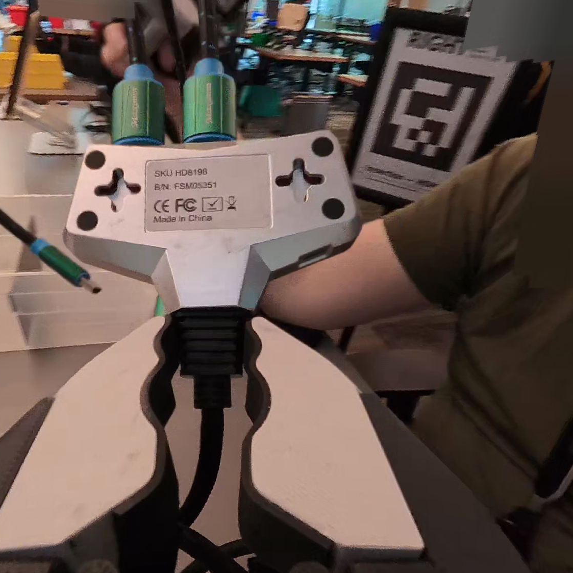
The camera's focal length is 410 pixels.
Seen from the camera, which is farther off, the point at (406, 70) or the point at (310, 308)? Reply in plain English. Answer: The point at (406, 70) is further.
The point at (459, 314) closer than the point at (381, 470)? True or false? Answer: false
How far off is the point at (374, 267) from whoever took this picture? Reply in plain English. Answer: The point at (374, 267) sits about 464mm away.
Compare the point at (58, 96) with the point at (483, 336): which one is closer to the camera? Reply in plain English. Answer: Closer: the point at (483, 336)
